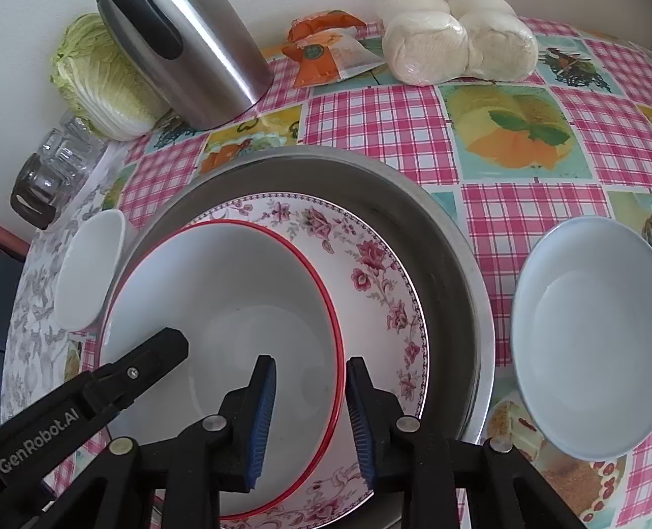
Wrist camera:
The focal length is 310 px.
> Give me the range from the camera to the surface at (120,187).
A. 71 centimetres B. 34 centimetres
B.
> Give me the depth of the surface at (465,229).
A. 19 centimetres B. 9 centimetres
A.
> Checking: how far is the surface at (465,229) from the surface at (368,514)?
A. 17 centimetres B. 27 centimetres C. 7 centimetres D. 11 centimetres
A.
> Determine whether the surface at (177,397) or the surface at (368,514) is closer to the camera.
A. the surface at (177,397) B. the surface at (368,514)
B.
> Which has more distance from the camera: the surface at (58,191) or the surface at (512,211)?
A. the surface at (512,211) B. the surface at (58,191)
B.
